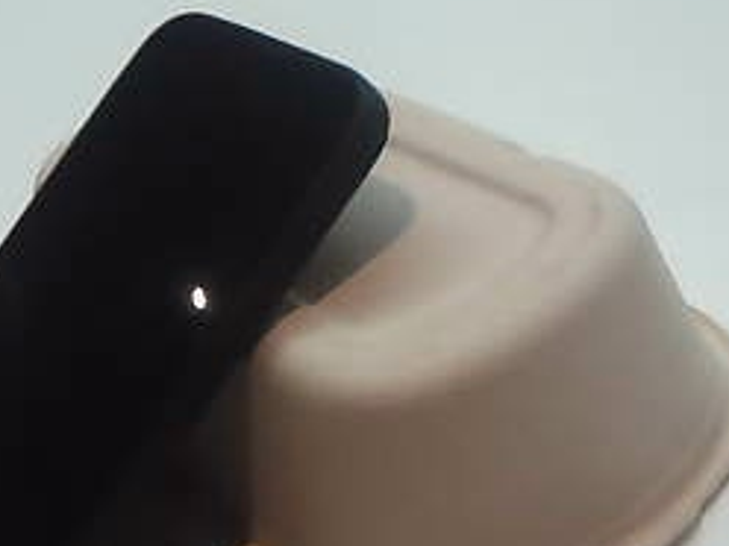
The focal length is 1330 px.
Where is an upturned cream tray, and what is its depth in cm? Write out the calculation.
Location: (521, 377)
Opposite edges: (287, 316), (692, 525)
Apparent size = sqrt((692 - 287)^2 + (525 - 316)^2) = 456 px
Real size ≈ 8.5 cm
Distance = focal length * real size / apparent size = 1330 * 8.5 / 456 = 24.8 cm
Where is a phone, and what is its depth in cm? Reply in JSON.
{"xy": [95, 377], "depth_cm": 25.9}
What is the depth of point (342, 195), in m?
0.25
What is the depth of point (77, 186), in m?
0.29
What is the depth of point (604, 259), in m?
0.24
